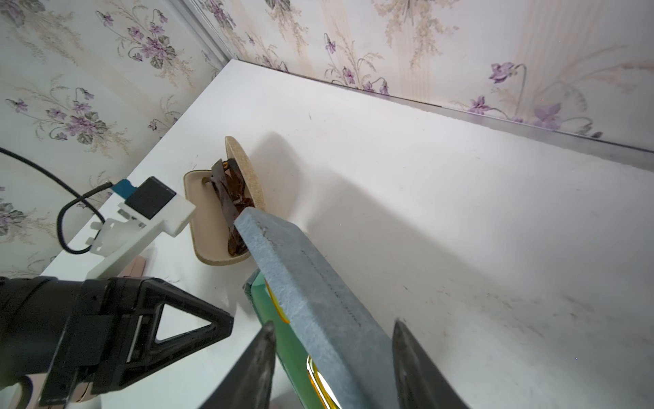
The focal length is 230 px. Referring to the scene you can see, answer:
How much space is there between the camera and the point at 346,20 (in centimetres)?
29.1

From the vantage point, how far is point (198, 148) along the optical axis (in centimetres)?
44.6

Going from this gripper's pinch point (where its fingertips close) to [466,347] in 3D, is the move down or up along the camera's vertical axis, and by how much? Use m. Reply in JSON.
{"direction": "down", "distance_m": 0.040}

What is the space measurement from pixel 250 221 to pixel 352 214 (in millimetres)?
114

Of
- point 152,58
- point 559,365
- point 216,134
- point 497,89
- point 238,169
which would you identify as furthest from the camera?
point 152,58

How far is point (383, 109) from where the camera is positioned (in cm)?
28.7

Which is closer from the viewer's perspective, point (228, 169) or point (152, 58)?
point (228, 169)

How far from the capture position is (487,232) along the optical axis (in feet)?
0.587

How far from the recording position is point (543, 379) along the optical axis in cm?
13.4

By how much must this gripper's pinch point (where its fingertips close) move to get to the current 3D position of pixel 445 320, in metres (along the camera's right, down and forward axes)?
(0.085, 0.028, 0.070)

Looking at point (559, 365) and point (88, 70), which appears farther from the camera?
point (88, 70)

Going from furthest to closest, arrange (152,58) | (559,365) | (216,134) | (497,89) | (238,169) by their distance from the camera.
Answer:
(152,58)
(216,134)
(238,169)
(497,89)
(559,365)

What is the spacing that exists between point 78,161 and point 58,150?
0.034 metres

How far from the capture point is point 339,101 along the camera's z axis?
33.0 cm

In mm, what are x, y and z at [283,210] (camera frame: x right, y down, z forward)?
(-51, 8, 276)

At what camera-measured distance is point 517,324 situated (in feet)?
0.489

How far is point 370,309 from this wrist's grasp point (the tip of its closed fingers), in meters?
0.104

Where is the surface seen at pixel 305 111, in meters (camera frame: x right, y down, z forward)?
(-0.033, -0.131, 0.353)

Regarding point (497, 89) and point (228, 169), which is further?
point (228, 169)

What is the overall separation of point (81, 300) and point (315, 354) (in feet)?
0.540

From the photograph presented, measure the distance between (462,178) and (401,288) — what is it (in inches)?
4.24

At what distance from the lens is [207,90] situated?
1.850ft

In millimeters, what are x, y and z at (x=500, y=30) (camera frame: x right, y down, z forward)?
(152, -141, 199)

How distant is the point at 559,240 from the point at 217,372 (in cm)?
30.1

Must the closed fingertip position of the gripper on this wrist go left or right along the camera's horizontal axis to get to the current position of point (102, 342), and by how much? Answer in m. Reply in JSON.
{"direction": "left", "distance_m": 0.144}

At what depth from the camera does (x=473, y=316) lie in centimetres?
16.0

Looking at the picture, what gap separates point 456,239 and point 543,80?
15.4cm
